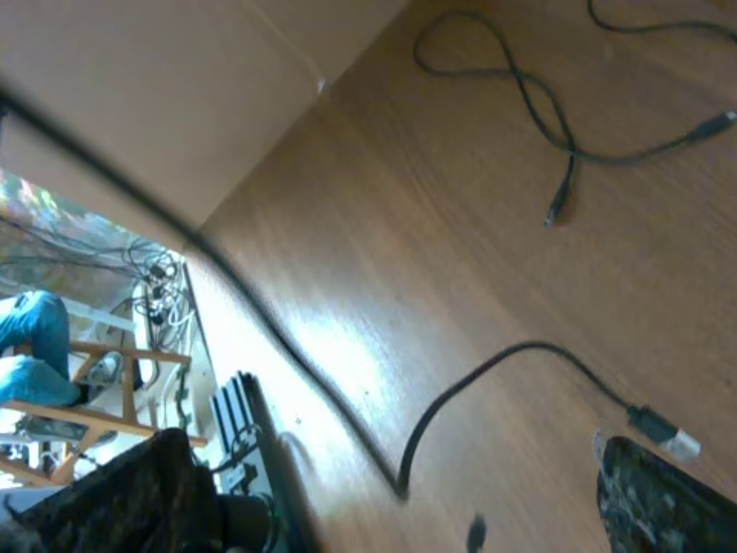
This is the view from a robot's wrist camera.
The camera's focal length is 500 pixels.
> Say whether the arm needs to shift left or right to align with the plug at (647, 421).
Right.
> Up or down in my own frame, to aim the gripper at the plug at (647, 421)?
Down.
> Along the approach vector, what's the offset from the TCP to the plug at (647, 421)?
About 0.232 metres.
